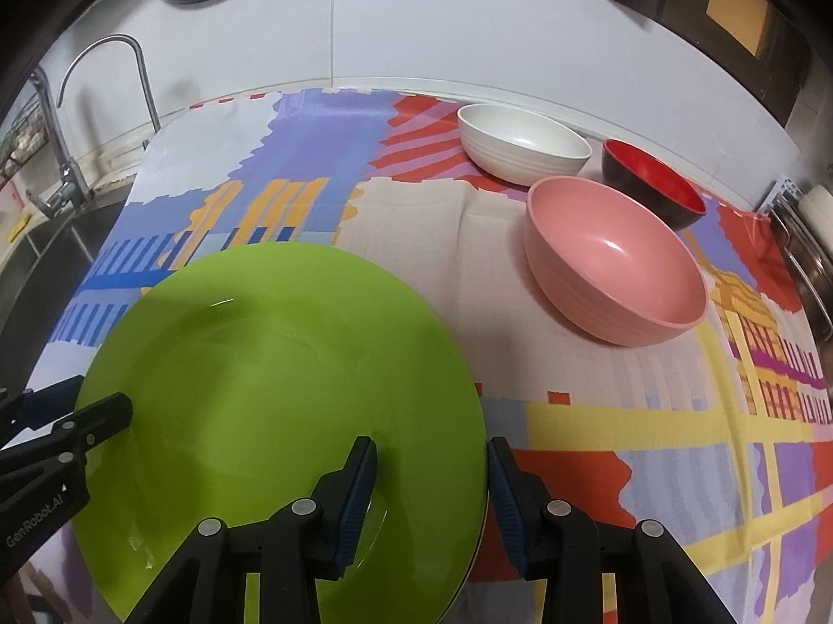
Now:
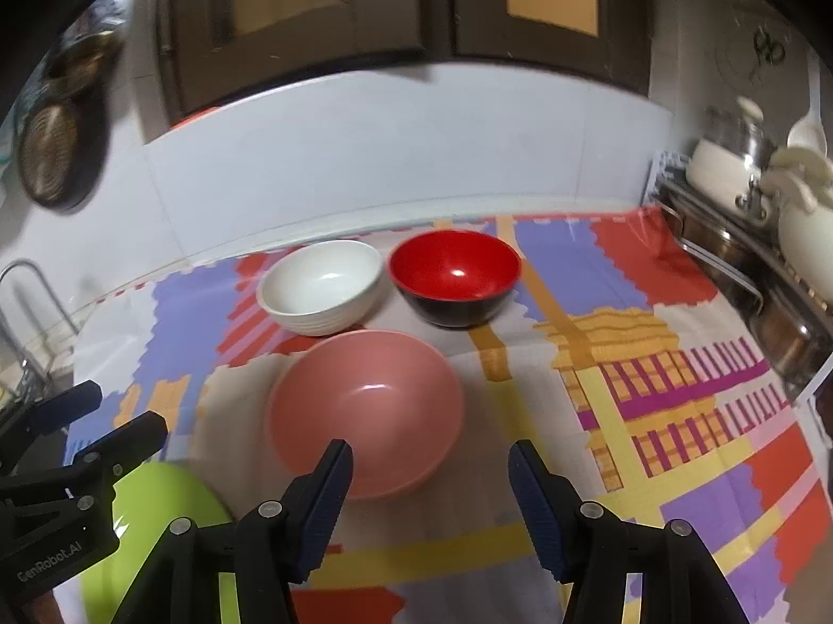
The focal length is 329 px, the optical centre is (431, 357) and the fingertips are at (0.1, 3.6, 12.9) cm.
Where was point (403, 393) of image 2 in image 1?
[632, 259]
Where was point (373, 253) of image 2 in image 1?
[573, 135]
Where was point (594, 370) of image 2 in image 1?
[734, 315]
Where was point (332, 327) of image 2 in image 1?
[525, 179]
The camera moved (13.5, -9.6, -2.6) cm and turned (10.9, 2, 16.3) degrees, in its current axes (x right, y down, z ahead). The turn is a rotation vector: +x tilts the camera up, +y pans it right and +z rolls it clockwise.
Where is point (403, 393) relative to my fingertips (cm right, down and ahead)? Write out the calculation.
Match in image 1: (632, 259)
Lens distortion: too large to triangulate
Depth ≈ 24.3 cm
Right of the camera = (x − centre x) × depth ÷ focal length = (403 − 431) × 24.3 ÷ 329 = -2.1 cm
Down from the camera = (y − centre y) × depth ÷ focal length = (393 − 357) × 24.3 ÷ 329 = 2.7 cm
From the fingertips = (right, down, depth) − fingertips = (-2.1, 2.7, 24.3) − (0.1, 3.6, 12.9) = (-2.2, -0.9, 11.4) cm
Between the fingers? no
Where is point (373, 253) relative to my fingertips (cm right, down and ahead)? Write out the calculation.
Match in image 1: (573, 135)
Lens distortion: too large to triangulate
Depth ≈ 32.6 cm
Right of the camera ≈ -6.0 cm
Down from the camera ≈ -10.8 cm
From the fingertips = (right, down, depth) − fingertips = (-6.0, -10.8, 32.6) − (0.1, 3.6, 12.9) = (-6.1, -14.4, 19.7) cm
Between the fingers? no
